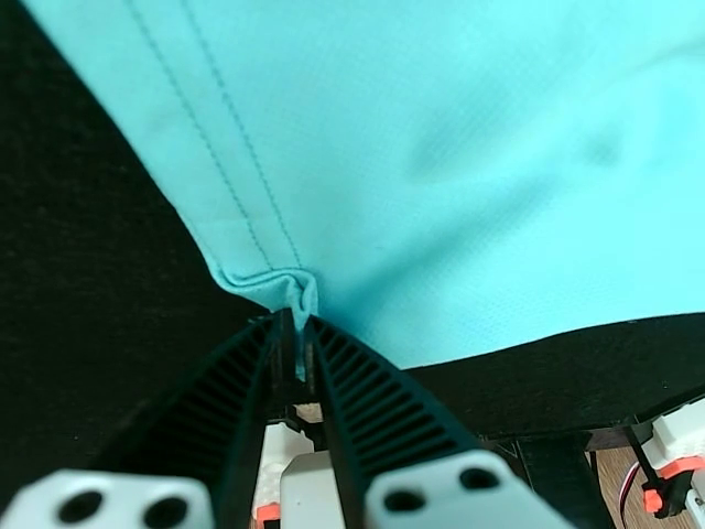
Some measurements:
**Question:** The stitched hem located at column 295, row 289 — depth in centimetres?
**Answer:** 13.0 cm

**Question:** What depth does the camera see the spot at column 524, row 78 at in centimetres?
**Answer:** 10.1 cm

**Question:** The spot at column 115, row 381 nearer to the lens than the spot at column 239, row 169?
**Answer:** Nope

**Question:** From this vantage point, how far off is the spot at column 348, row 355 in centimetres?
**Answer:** 11.1 cm

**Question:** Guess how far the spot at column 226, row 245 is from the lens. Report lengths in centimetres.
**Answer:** 12.3 cm

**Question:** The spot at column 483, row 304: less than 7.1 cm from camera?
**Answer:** Nope

